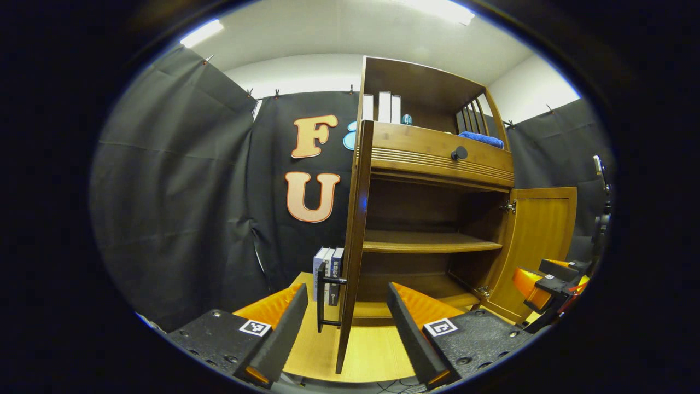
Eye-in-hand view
Compare the spot at pixel (374, 175) with the spot at pixel (222, 224): which one is closer to the camera? Reply in plain English. The spot at pixel (374, 175).
Roughly how far is the spot at pixel (480, 236) from the spot at pixel (374, 175) in the actual scene? Reply in plain English. Estimated: 52.0 cm.
What is the Euclidean distance between the spot at pixel (298, 186) and the spot at pixel (255, 167)? Reply in plain English. Just about 31.9 cm.
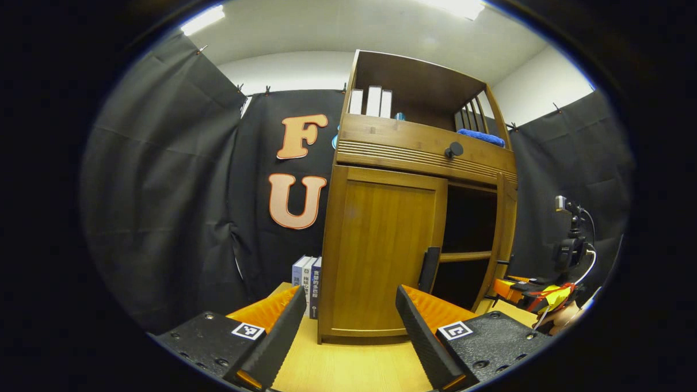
Compare the spot at pixel (244, 154) with the spot at pixel (423, 66): which one is closer to the camera? Reply in plain English. The spot at pixel (423, 66).
Roughly how far is the spot at pixel (334, 175) from the spot at pixel (393, 202) in the actual scene? Reply in plain English. Estimated: 14.1 cm.
What is the Euclidean distance between the spot at pixel (446, 105) and the spot at pixel (244, 154)? Reply in plain English. Just about 114.2 cm.
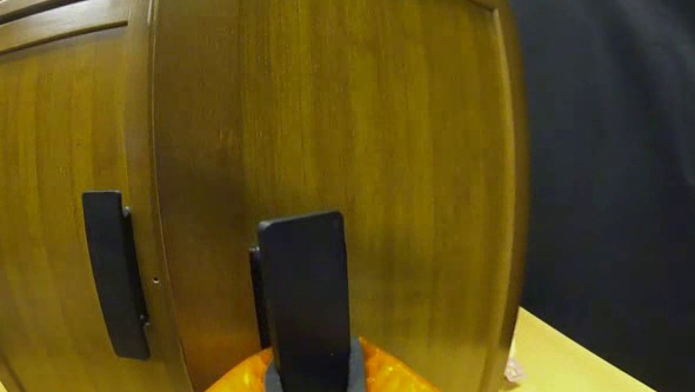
Compare the spot at pixel (593, 11) with the spot at pixel (5, 183): which one is closer to the camera? Reply in plain English. The spot at pixel (5, 183).
Roughly how far is the spot at pixel (174, 207) from the spot at pixel (212, 53) in the actual scene? Reply in plain English. Estimated: 6.7 cm.
What is the Euclidean distance between the spot at pixel (64, 44) and the spot at pixel (5, 183)? Reply in plain English. Just about 14.6 cm.
